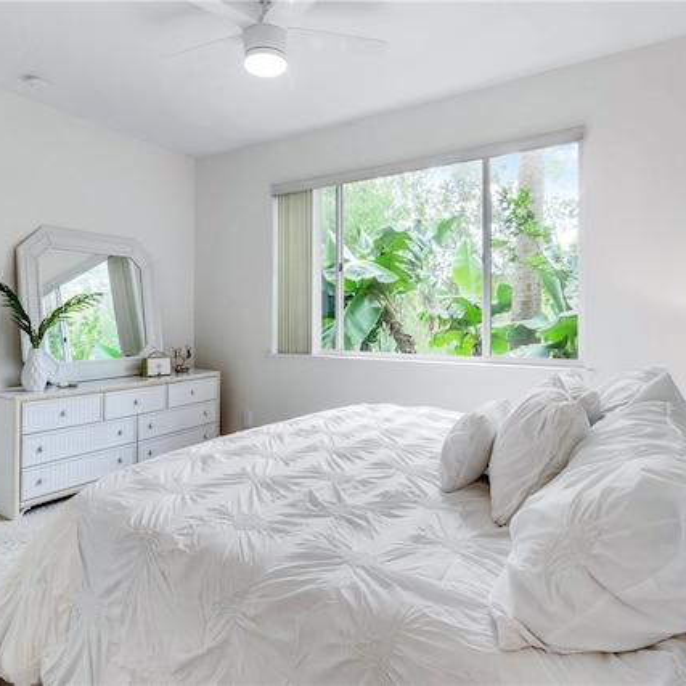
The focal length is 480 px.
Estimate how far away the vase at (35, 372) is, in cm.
310.4
